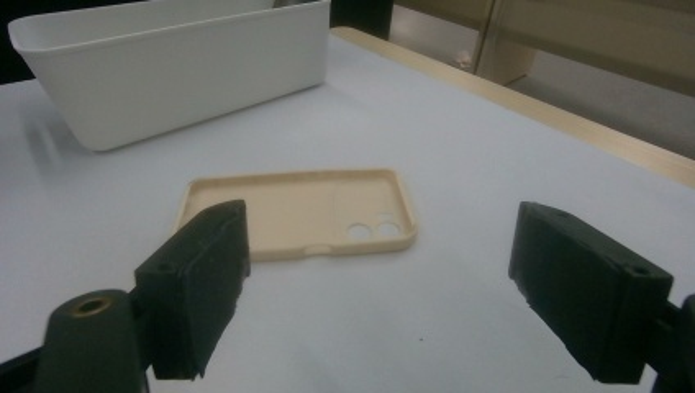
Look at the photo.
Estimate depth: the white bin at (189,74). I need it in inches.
Around 12.6in
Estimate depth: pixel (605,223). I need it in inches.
Around 10.4in
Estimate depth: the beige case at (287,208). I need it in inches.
Around 10.5in
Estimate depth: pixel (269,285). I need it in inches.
Around 8.7in
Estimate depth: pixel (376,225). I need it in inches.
Around 10.1in
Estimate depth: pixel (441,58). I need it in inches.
Around 87.5in
